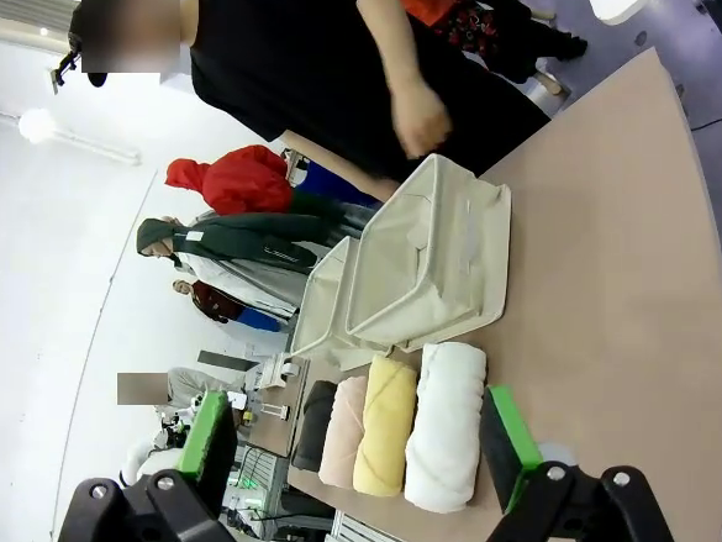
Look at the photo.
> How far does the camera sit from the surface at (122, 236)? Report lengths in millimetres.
approx. 5042 millimetres
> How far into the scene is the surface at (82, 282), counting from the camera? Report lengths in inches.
approx. 183.4 inches
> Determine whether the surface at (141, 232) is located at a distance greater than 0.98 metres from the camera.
yes
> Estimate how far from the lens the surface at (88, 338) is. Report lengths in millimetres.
approx. 4514 millimetres
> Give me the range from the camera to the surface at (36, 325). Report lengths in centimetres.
approx. 424.7 centimetres
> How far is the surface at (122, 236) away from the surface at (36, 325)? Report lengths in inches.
approx. 60.9 inches
